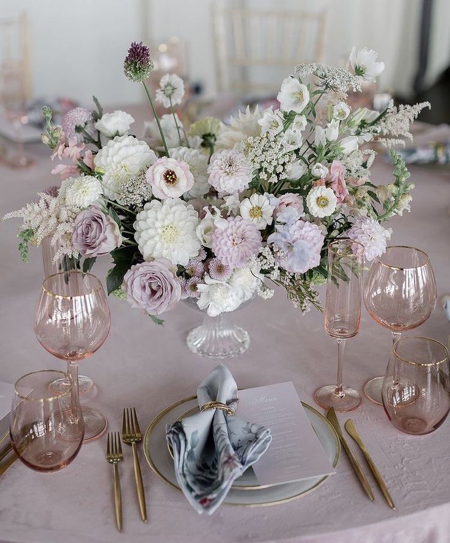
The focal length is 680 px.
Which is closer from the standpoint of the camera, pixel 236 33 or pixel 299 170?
pixel 299 170

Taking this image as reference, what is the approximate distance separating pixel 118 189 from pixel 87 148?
187mm

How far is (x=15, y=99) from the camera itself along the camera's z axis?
2.27 meters

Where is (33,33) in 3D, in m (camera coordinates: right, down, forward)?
(-1.20, -1.49, 4.23)

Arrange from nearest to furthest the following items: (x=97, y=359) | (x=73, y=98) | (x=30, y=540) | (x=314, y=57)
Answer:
(x=30, y=540), (x=97, y=359), (x=314, y=57), (x=73, y=98)

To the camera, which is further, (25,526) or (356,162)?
(356,162)

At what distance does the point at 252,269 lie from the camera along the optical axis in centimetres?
106

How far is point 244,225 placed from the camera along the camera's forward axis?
1033 mm

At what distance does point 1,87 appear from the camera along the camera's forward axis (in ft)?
8.29

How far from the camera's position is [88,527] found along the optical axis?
0.87m

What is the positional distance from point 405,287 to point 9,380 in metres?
0.70

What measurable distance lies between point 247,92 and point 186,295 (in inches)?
113

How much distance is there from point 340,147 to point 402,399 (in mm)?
403

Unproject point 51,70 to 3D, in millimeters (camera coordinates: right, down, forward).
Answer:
(-1129, -1309, 4398)

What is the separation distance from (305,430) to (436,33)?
4.71m

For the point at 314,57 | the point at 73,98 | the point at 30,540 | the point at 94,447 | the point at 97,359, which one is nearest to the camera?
the point at 30,540

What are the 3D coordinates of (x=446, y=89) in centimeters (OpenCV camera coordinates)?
(174, -143, 530)

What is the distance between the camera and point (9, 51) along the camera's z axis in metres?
4.01

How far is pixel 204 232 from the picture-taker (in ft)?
3.46

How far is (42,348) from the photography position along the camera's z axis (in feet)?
4.22

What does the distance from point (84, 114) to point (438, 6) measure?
449 cm

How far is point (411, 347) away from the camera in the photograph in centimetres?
104
